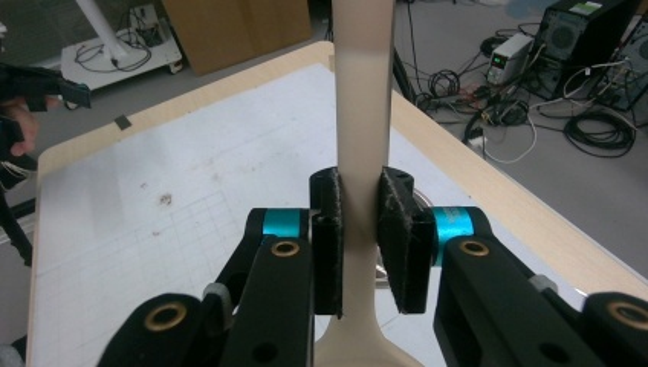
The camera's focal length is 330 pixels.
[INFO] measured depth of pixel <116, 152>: 54.1 cm
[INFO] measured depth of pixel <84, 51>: 212.0 cm
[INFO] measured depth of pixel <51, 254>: 42.3 cm
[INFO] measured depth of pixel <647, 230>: 102.5 cm
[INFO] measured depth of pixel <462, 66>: 168.9 cm
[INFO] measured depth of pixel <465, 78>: 162.5 cm
